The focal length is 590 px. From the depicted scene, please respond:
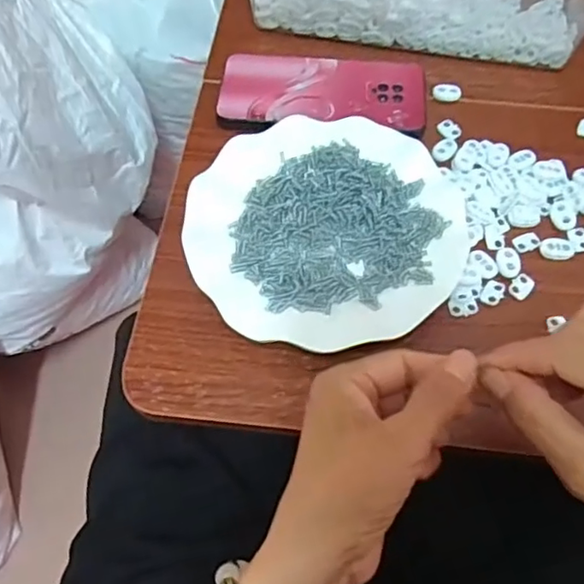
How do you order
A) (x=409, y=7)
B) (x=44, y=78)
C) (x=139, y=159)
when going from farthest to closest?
(x=139, y=159), (x=44, y=78), (x=409, y=7)

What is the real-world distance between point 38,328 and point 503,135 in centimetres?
62.8

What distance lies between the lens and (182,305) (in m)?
0.391

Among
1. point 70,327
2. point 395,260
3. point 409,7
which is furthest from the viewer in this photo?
point 70,327

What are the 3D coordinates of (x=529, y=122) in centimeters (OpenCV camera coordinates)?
(18.7, -13.3, 46.3)

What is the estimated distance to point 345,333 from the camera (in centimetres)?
36.1

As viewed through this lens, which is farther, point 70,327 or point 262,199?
point 70,327

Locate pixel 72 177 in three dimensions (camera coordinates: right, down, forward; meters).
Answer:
(-0.254, -0.132, 0.682)

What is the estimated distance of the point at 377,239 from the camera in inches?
15.80

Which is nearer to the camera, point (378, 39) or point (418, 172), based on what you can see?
point (418, 172)

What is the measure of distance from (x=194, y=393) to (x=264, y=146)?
188 mm

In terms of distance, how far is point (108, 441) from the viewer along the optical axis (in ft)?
1.597

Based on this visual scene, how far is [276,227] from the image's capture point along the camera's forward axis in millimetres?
407

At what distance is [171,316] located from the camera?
0.387m

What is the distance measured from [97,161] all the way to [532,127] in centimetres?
48.0

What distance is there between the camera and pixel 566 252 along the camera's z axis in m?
0.403

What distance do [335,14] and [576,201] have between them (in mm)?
250

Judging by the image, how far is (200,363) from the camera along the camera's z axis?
1.216 feet

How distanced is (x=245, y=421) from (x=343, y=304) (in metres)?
0.096

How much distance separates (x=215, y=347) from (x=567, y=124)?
1.068 feet

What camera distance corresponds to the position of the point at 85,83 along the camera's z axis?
0.677 metres

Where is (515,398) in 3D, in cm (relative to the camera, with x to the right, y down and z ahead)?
(10.1, 4.8, 26.6)

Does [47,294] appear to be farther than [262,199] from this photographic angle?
Yes
